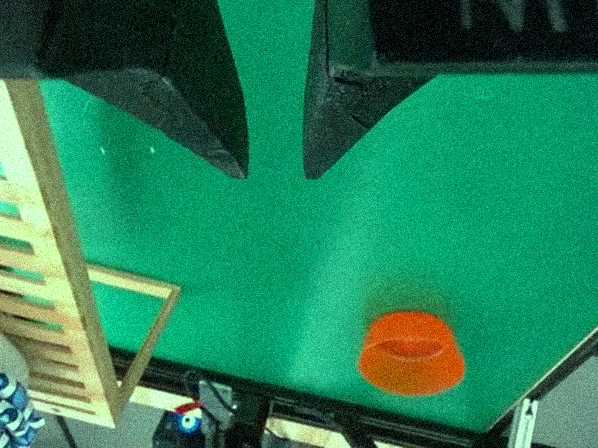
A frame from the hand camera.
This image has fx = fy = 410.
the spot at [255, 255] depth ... 46 cm
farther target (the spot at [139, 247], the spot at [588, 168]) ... the spot at [139, 247]
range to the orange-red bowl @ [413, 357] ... 53 cm
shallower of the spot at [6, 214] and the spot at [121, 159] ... the spot at [6, 214]
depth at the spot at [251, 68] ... 32 cm
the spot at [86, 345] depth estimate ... 30 cm
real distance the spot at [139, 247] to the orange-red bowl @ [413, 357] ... 37 cm
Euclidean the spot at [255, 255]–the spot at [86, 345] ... 20 cm
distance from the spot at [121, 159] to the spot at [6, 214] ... 18 cm
